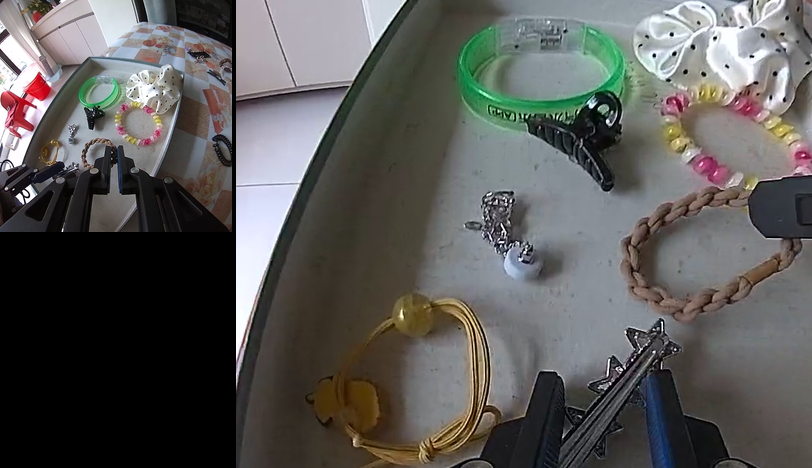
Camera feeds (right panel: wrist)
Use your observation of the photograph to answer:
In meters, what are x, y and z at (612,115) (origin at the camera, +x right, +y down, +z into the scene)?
(0.032, -0.045, 0.165)

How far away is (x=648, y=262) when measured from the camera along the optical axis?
6.00 inches

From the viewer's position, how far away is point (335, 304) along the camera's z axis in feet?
0.480

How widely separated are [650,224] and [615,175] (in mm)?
30

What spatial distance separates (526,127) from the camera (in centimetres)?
18.5

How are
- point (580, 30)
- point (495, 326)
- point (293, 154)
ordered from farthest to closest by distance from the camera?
point (293, 154), point (580, 30), point (495, 326)

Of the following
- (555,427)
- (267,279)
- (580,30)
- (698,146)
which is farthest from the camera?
(580,30)

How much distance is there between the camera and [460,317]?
5.28 inches

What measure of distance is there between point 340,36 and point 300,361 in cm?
97.9

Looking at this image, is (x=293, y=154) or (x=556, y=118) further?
(x=293, y=154)

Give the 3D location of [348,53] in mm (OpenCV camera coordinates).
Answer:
(-417, -412, 945)

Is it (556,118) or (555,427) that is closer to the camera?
(555,427)

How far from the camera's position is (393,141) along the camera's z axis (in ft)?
0.620

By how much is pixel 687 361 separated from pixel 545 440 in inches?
2.67

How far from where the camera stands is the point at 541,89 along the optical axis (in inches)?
8.07

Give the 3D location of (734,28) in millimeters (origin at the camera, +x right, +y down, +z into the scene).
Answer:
(94, -99, 183)

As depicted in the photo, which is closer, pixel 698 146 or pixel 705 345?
pixel 705 345

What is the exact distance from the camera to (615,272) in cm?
15.1

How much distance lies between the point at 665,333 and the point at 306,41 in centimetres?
107.2

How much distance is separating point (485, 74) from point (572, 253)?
0.107 m

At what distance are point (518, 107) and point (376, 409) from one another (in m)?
0.121

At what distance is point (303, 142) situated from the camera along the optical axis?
3.330ft

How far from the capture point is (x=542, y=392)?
0.102m
